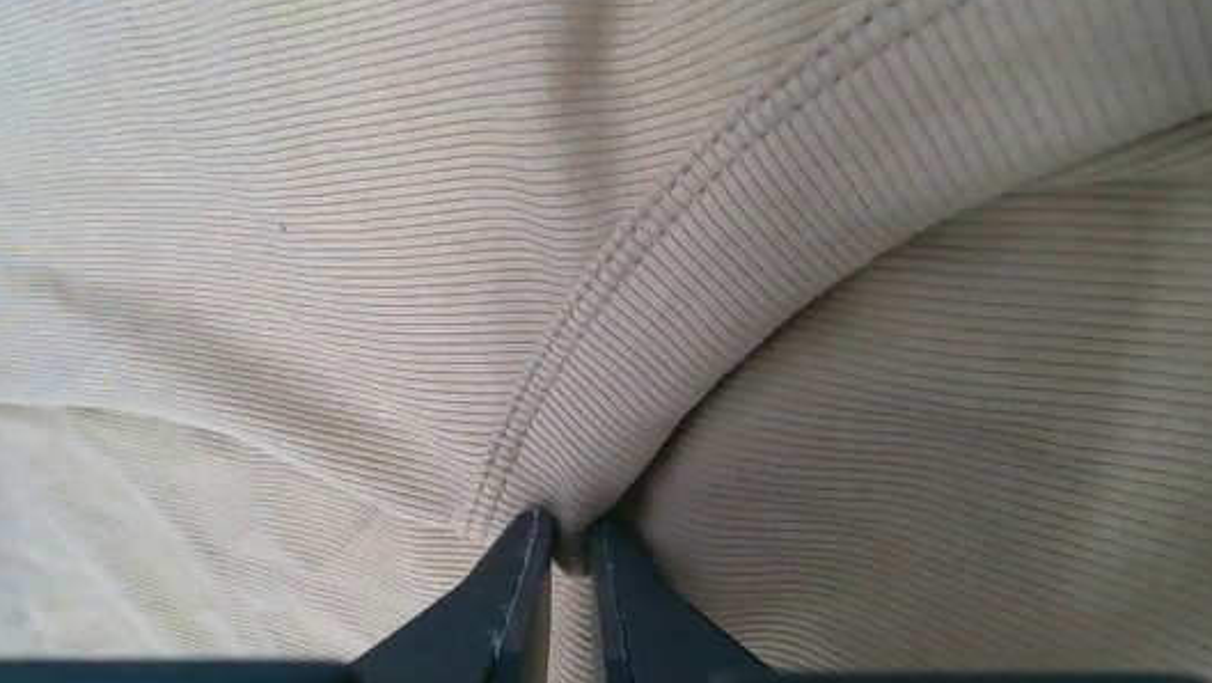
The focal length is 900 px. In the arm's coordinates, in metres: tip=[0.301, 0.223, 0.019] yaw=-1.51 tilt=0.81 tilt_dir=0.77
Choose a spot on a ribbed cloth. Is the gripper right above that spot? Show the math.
Ribbed cloth: pixel (312, 228)
Going straight down, the gripper lands at: (583, 526)
Offset right in the image ≈ -0.056 m
Offset up in the image ≈ 0.048 m
Image right, in the arm's axes = (cos(yaw), sin(yaw)) = (cos(-1.51), sin(-1.51)) = (0.061, -0.998)
Image up, in the arm's axes = (-sin(yaw), cos(yaw)) = (0.998, 0.061)
Move = offset right × image right + offset up × image up = -0.056 × (0.061, -0.998) + 0.048 × (0.998, 0.061) = (0.044, 0.059) m
Target = tip + move = (0.301, 0.223) + (0.044, 0.059) = (0.345, 0.282) m
Length of the move = √(0.044² + 0.059²) = 0.074 m
Lined up (within 0.02 m)? 0.074 ≥ 0.02, so no
